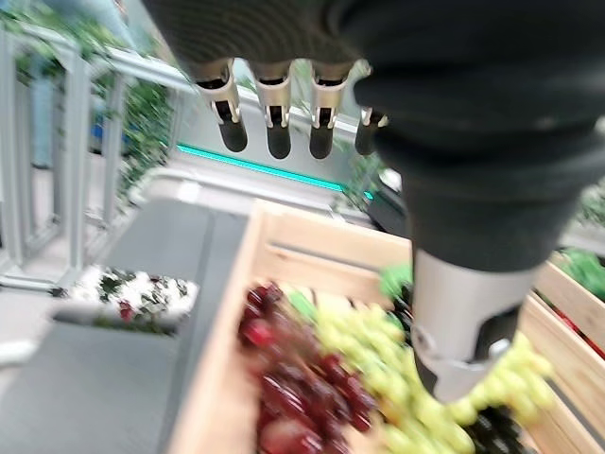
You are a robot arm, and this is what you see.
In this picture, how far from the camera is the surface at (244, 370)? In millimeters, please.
about 258 millimeters

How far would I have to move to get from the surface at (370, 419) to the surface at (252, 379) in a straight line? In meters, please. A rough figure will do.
about 0.10 meters

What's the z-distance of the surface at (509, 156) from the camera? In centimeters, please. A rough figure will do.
about 5 centimeters

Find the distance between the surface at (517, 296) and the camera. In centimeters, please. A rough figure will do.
about 7 centimeters

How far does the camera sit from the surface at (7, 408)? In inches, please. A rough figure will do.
about 8 inches

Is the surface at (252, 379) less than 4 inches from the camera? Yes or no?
no

